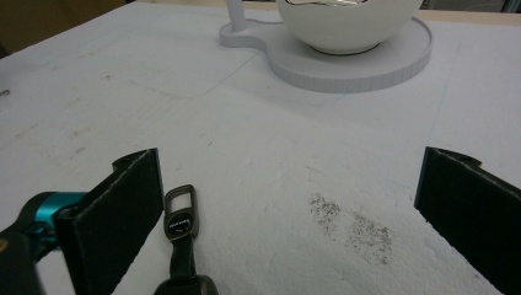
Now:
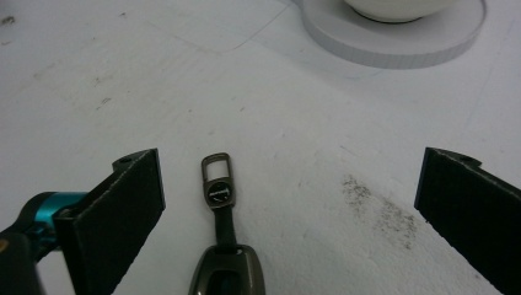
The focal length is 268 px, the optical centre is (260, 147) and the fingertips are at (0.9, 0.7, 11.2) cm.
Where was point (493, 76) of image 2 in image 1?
[450, 88]
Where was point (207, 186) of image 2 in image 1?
[168, 218]
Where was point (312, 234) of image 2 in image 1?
[279, 258]
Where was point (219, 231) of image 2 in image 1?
[174, 262]
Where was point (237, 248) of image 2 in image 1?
[192, 279]
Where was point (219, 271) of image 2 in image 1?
out of view
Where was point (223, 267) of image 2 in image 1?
out of view
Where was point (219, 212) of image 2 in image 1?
[177, 243]
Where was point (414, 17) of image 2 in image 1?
[367, 47]
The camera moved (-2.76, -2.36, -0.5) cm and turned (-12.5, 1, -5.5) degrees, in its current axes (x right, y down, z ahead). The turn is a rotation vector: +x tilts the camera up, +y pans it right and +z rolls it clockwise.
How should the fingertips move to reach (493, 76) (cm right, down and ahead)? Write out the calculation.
In image 1: (450, 88)
Lens distortion: small
With the camera's turn undone = (450, 88) rotated by (12.5, -1, 5.5) degrees = (463, 44)
Parallax in y = 44 − 76 = -32 px
Pixels from centre = 44 − 147 = -103 px
Depth = (focal length × move down − pixels from centre × move ahead) / parallax = (268 × (-2.36) − (-103) × (-0.5)) / (-32) = (-632.48 − 51.5) / (-32) = -683.98 / (-32) = 21.4 cm
Right of the camera ≈ 18.8 cm
Down from the camera ≈ -5.7 cm
Offset = (right, down, depth) − fingertips = (18.8, -5.7, 21.4) − (0.9, 0.7, 11.2) = (17.9, -6.4, 10.2) cm
Would the fingertips close on that exact spot? no
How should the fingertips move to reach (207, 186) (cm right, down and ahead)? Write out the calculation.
In image 1: (168, 218)
Lens distortion: small
With the camera's turn undone = (168, 218) rotated by (12.5, -1, 5.5) degrees = (162, 149)
Parallax in x = 162 − 207 = -45 px
Pixels from centre = 162 − 260 = -98 px
Depth = (focal length × move right − pixels from centre × move ahead) / parallax = (268 × (-2.76) − (-98) × (-0.5)) / (-45) = (-739.68 − 49) / (-45) = -788.68 / (-45) = 17.5 cm
Right of the camera = (x − centre x) × depth / focal length = (207 − 260) × 17.5 / 268 = -3.5 cm
Down from the camera = (y − centre y) × depth / focal length = (186 − 147) × 17.5 / 268 = 2.5 cm
Offset = (right, down, depth) − fingertips = (-3.5, 2.5, 17.5) − (0.9, 0.7, 11.2) = (-4.4, 1.8, 6.3) cm
Would the fingertips close on that exact spot? no
